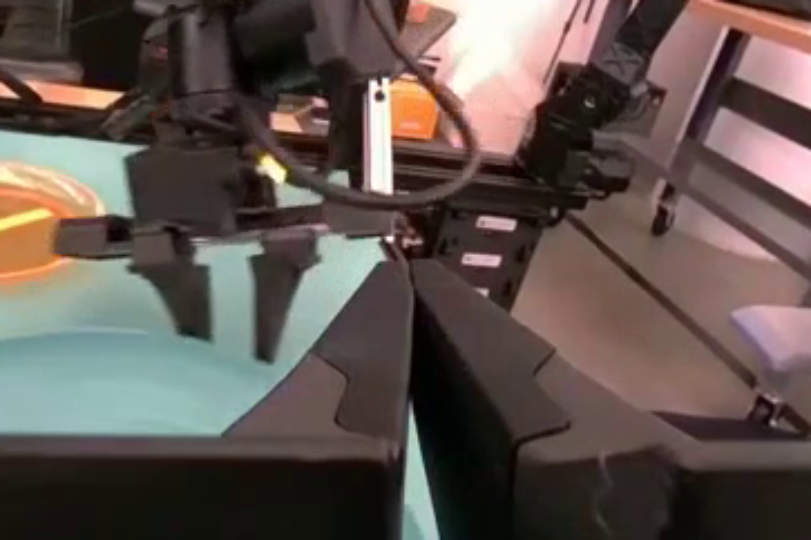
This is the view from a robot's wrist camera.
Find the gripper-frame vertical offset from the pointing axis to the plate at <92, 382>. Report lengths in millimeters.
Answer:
Move the gripper 161mm down.
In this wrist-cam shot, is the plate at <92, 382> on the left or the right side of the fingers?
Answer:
I'm going with left.
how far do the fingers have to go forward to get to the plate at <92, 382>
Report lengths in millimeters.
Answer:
Around 191mm to go.
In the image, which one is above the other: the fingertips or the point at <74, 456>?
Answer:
In the image, the fingertips are above the point at <74, 456>.
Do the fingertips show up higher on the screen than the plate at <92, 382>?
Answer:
Yes.
